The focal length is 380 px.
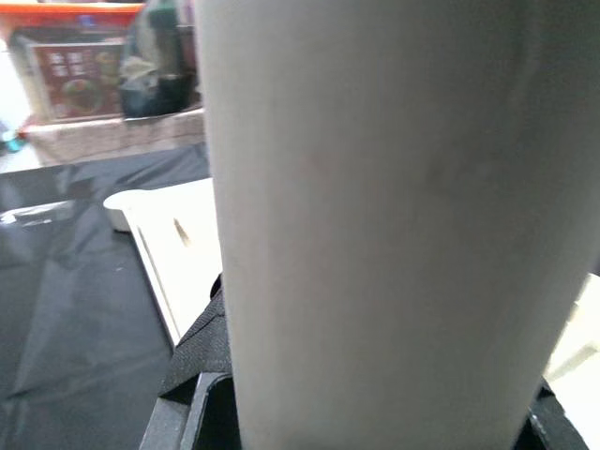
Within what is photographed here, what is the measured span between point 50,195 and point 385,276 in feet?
2.147

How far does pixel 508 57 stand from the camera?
0.037 m

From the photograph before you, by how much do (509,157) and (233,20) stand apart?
34 mm

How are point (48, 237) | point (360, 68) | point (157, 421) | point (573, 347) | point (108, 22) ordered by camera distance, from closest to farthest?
point (360, 68), point (157, 421), point (573, 347), point (48, 237), point (108, 22)

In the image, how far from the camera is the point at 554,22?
0.036 m

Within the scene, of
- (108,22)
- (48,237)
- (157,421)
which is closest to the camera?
(157,421)

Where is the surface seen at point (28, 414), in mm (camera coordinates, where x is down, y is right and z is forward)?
(130, -182, 255)

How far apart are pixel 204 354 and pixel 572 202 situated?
6.1 centimetres

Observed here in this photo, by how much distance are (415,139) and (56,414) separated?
0.309m

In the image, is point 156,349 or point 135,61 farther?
point 135,61

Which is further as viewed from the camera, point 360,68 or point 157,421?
point 157,421

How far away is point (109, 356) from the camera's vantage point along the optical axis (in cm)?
29.7

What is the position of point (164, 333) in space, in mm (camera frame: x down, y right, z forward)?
(95, -115, 320)

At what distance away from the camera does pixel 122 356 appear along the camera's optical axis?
0.974 ft

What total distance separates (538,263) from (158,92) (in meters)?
1.133

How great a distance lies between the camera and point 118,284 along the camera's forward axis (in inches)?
14.93

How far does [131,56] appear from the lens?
0.981 m

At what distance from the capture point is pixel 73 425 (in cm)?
24.8

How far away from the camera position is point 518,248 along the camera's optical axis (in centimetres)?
4.5

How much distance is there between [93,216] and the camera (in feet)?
1.677

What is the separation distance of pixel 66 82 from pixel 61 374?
91.7cm

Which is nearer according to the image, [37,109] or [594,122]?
[594,122]

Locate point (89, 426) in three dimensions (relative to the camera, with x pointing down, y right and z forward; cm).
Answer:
(13.4, -13.7, 24.7)
